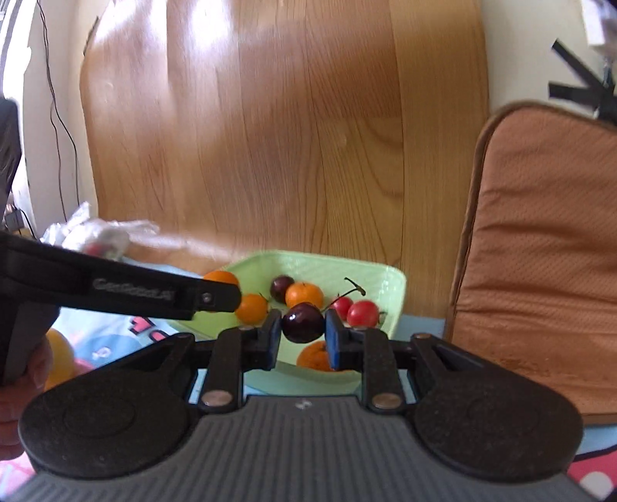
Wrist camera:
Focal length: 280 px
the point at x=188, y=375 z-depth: 7.4 centimeters
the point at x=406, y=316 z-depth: 28.2 centimeters
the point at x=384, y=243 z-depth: 31.3 centimeters
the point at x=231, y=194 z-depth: 37.3 centimeters
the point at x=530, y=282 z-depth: 22.4 centimeters
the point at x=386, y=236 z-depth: 30.9 centimeters
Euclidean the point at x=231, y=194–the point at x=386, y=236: 20.7 centimeters
